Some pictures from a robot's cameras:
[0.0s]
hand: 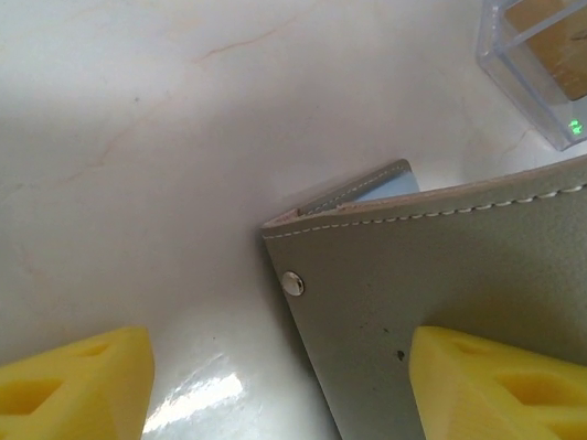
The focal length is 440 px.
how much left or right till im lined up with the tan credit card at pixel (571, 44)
right by 148 millimeters
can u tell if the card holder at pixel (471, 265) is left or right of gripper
right
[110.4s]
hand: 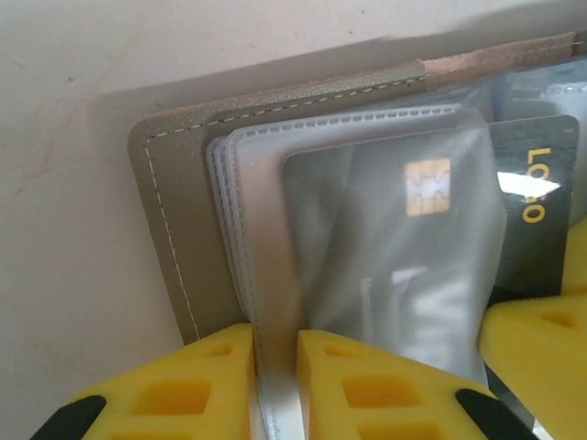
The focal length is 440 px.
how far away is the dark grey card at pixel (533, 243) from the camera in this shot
90 millimeters
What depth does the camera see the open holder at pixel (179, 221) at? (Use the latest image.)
81 millimeters
